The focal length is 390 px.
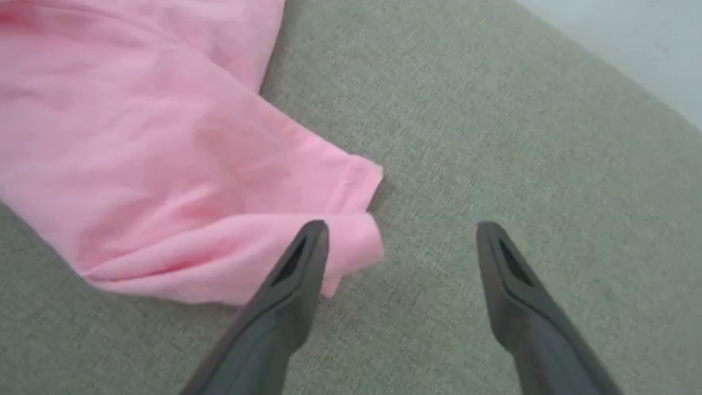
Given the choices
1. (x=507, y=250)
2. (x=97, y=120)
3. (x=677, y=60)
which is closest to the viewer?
(x=507, y=250)

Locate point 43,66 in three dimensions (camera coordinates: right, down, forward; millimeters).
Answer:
(-127, -54, 172)

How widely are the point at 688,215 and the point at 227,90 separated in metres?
0.336

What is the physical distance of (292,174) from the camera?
198 mm

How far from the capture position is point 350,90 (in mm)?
239

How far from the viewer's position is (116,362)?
0.564 ft

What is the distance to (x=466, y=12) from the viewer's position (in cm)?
30.9

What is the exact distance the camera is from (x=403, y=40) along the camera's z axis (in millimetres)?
270

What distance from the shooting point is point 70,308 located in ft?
0.581

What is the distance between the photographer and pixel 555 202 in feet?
0.777

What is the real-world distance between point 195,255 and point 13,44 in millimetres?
118

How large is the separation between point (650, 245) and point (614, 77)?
17.8cm

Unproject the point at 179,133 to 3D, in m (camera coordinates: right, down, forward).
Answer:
(-0.070, -0.026, 0.168)

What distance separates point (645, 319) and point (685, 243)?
3.39 inches

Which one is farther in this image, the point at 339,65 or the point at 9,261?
the point at 339,65

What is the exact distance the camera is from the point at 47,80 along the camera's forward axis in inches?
6.72

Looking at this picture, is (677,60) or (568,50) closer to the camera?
(568,50)

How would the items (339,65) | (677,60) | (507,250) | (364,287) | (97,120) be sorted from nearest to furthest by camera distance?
(507,250)
(97,120)
(364,287)
(339,65)
(677,60)

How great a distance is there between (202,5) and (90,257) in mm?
129

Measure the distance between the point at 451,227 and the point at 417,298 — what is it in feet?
0.147

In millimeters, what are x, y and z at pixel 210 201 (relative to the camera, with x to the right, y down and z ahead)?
(-57, 1, 170)

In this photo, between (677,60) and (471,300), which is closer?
(471,300)

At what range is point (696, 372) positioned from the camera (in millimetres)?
210
